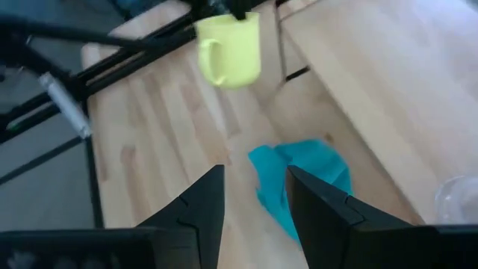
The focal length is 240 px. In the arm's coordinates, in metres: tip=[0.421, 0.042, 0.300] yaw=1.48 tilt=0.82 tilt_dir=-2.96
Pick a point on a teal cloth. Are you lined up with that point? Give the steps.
Teal cloth: at (321, 161)
Spot straight below the gripper: (300, 222)
Gap right in the image ≈ 0.042 m
Gap up in the image ≈ 0.083 m
Image right, in the arm's axes = (cos(yaw), sin(yaw)) = (cos(1.48), sin(1.48)) = (0.091, 0.996)
Image up, in the arm's axes = (-sin(yaw), cos(yaw)) = (-0.996, 0.091)
Move = gap right × image right + gap up × image up = 0.042 × (0.091, 0.996) + 0.083 × (-0.996, 0.091) = (-0.079, 0.049) m
New position = tip + move = (0.421, 0.042) + (-0.079, 0.049) = (0.342, 0.091) m
Distance to move = √((-0.079)² + 0.049²) = 0.093 m
Lined up (within 0.02 m)? 0.093 ≥ 0.02, so no
